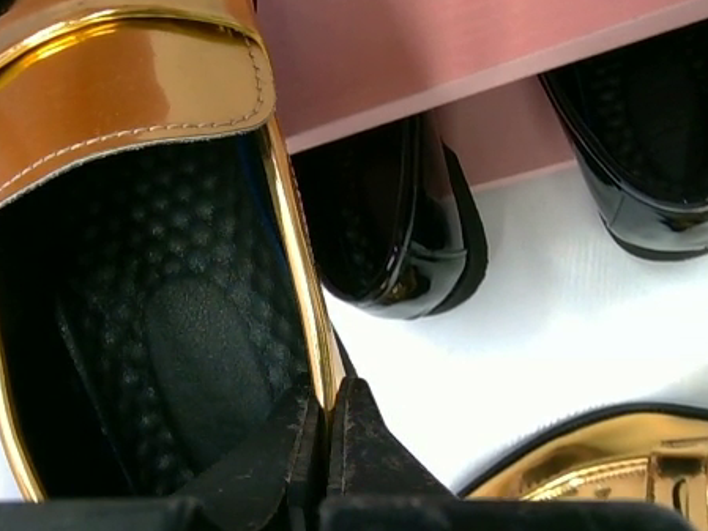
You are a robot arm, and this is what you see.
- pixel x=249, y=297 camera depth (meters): 0.148
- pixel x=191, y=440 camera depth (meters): 0.145
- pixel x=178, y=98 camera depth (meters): 0.105
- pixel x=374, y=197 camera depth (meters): 0.280
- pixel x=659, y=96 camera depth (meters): 0.272
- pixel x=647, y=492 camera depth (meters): 0.278
